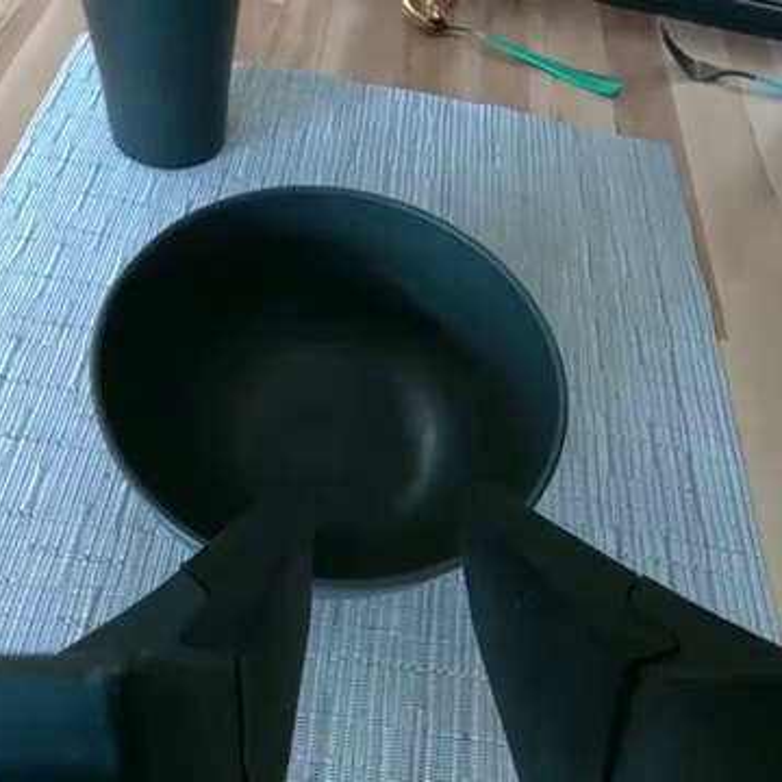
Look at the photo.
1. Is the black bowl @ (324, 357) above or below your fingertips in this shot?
above
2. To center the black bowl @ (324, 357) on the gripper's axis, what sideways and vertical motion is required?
16 mm to the left and 30 mm down
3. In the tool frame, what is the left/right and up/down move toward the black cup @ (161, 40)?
87 mm to the left and 98 mm up
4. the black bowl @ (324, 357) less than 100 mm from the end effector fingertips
no
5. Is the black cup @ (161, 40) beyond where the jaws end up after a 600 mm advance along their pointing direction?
no
